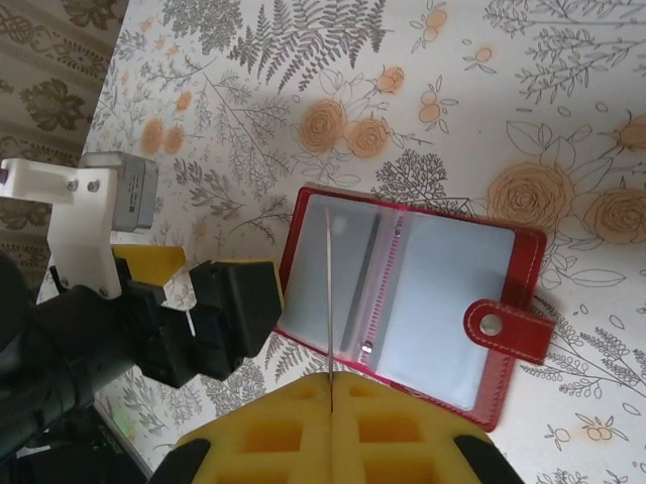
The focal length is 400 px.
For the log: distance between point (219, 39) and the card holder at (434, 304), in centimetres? 31 centimetres.
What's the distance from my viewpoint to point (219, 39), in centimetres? 36 centimetres.
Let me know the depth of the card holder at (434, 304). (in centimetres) 22 centimetres.
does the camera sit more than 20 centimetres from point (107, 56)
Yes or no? Yes.
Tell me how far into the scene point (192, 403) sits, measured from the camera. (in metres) 0.32 metres.
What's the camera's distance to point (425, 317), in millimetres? 223 millimetres.
